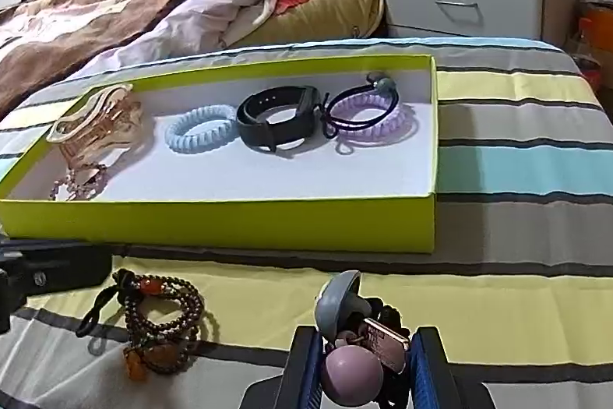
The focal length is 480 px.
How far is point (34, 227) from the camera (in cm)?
24.5
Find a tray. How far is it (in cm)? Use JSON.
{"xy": [226, 216], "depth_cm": 21.4}
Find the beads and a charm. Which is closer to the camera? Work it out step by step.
Beads: pixel (163, 322), depth ≈ 19.8 cm
Charm: pixel (354, 373), depth ≈ 10.8 cm
Comparison: 10.8 < 19.8
Closer: charm
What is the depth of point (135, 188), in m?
0.278
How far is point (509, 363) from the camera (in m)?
0.170
